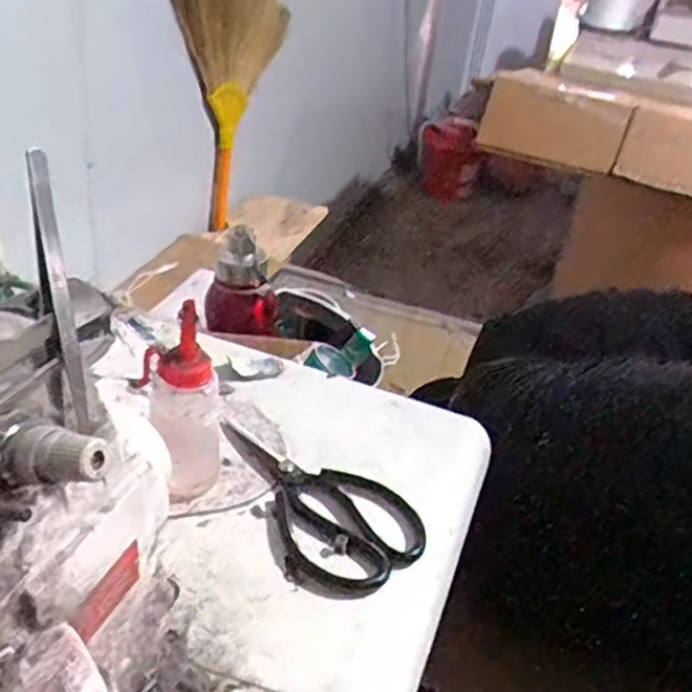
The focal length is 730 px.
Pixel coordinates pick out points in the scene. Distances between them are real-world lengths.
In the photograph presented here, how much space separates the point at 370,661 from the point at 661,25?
137.0 cm

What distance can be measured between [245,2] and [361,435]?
0.912 meters

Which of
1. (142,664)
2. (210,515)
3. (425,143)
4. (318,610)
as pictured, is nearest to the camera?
(142,664)

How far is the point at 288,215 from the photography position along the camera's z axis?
157.9cm

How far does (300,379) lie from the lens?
655 millimetres

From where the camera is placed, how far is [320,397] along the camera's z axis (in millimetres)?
637

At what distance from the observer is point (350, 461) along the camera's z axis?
0.582 m

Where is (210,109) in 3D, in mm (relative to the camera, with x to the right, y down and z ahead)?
(-240, -418, 1295)

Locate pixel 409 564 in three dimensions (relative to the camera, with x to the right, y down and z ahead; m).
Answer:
(0.043, 0.150, 0.502)

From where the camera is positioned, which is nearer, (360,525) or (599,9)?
(360,525)

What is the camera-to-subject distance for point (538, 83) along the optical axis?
1.387 metres

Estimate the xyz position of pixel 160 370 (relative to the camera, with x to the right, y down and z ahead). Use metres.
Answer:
(-0.120, 0.016, 0.474)

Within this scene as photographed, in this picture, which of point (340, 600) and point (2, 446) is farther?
point (340, 600)

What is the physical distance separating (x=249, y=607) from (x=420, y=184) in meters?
2.053

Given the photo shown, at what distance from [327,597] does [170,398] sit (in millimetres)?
165

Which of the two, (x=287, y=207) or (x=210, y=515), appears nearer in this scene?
(x=210, y=515)

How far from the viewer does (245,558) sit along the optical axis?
1.621 ft

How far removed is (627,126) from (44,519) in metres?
1.134

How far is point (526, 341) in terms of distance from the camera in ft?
2.525

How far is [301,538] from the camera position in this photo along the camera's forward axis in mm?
511

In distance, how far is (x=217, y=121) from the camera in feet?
4.319

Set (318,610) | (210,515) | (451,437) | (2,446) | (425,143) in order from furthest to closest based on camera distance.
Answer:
1. (425,143)
2. (451,437)
3. (210,515)
4. (318,610)
5. (2,446)
